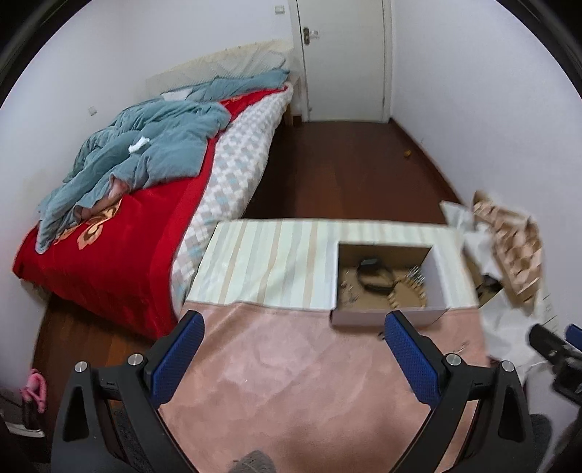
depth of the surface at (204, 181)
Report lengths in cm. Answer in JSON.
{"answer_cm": 60.0}

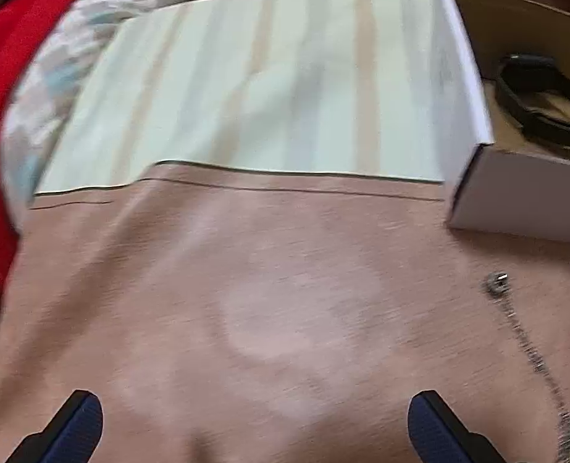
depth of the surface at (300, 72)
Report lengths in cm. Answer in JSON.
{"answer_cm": 22.9}

